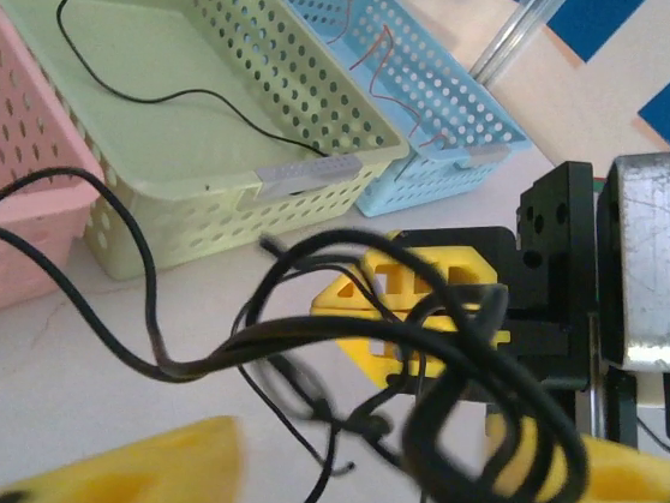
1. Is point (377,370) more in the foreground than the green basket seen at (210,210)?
yep
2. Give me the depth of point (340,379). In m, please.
0.287 m
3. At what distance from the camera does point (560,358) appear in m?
0.135 m
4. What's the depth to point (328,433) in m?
0.259 m
